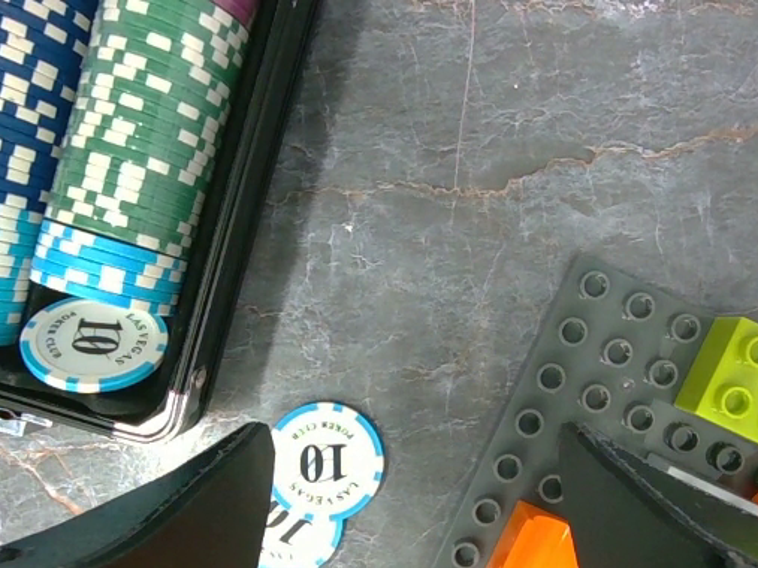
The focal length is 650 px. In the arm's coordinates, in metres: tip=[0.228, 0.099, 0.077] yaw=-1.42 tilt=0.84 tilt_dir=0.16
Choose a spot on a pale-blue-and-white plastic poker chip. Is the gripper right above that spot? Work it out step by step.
Pale-blue-and-white plastic poker chip: pixel (329, 449)
Going straight down, the gripper lands at: (421, 402)
Offset right in the image ~ -0.030 m
Offset up in the image ~ -0.016 m
Image right, in the arm's axes = (cos(yaw), sin(yaw)) = (cos(-1.42), sin(-1.42)) = (0.150, -0.989)
Image up, in the arm's axes = (-sin(yaw), cos(yaw)) = (0.989, 0.150)
Move = offset right * image right + offset up * image up = -0.030 * (0.150, -0.989) + (-0.016) * (0.989, 0.150) = (-0.020, 0.027) m
Goal = tip + move = (0.228, 0.099) + (-0.020, 0.027) = (0.208, 0.126) m
Distance to move = sqrt((-0.020)**2 + 0.027**2) = 0.034 m
Lined up (within 0.02 m)? 0.034 >= 0.02, so no
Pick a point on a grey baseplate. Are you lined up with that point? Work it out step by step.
Grey baseplate: pixel (621, 335)
Going straight down, the gripper lands at: (421, 402)
Offset right in the image ~ 0.064 m
Offset up in the image ~ 0.023 m
Image right, in the arm's axes = (cos(yaw), sin(yaw)) = (cos(-1.42), sin(-1.42)) = (0.150, -0.989)
Image up, in the arm's axes = (-sin(yaw), cos(yaw)) = (0.989, 0.150)
Move = offset right * image right + offset up * image up = 0.064 * (0.150, -0.989) + 0.023 * (0.989, 0.150) = (0.032, -0.060) m
Goal = tip + move = (0.228, 0.099) + (0.032, -0.060) = (0.260, 0.039) m
Distance to move = sqrt(0.032**2 + (-0.060)**2) = 0.068 m
Lined up (within 0.02 m)? 0.068 >= 0.02, so no
